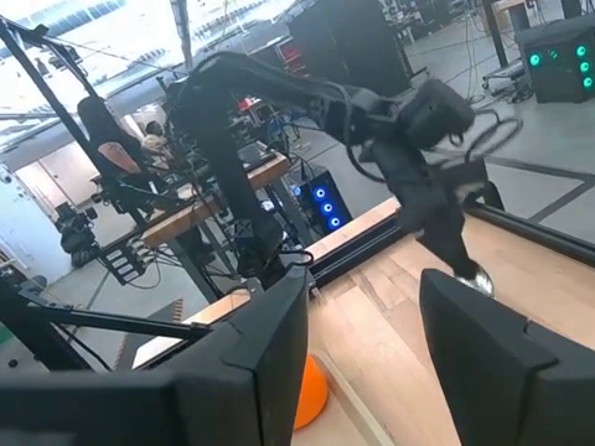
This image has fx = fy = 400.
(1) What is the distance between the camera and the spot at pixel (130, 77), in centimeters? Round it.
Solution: 482 cm or so.
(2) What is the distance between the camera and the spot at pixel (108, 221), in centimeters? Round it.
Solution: 235 cm or so.
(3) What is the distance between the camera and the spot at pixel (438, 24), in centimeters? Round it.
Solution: 515 cm or so.
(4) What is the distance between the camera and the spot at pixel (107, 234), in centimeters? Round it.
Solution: 219 cm or so.
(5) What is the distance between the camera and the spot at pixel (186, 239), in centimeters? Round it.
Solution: 211 cm or so.
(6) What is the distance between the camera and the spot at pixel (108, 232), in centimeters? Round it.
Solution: 220 cm or so.
